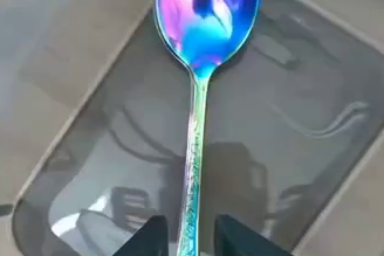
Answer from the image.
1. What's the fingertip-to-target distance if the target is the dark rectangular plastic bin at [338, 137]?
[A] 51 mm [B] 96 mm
[B] 96 mm
